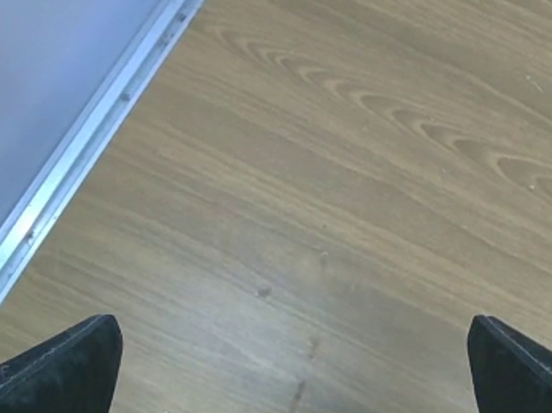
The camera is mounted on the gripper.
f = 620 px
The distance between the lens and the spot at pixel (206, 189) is 17.4 inches.
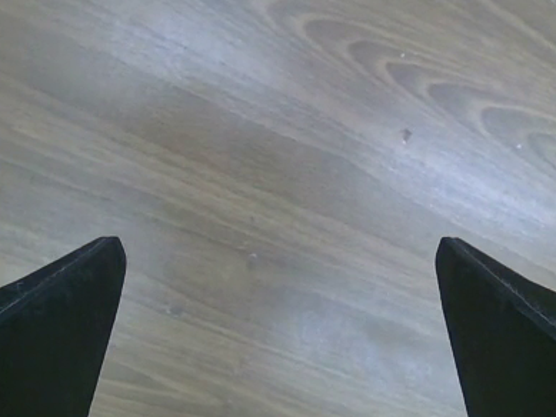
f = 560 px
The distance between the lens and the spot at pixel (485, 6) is 11.9 inches.
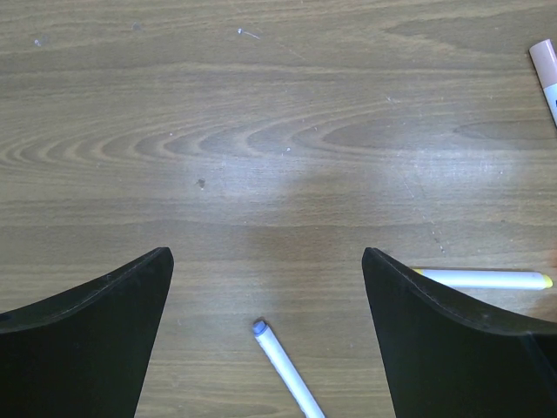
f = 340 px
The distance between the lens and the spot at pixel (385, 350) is 4.7 inches.
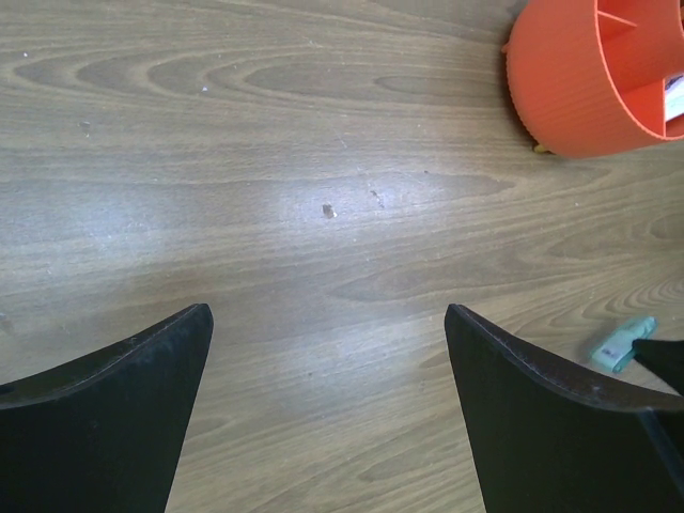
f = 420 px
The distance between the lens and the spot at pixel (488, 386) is 4.2 inches.
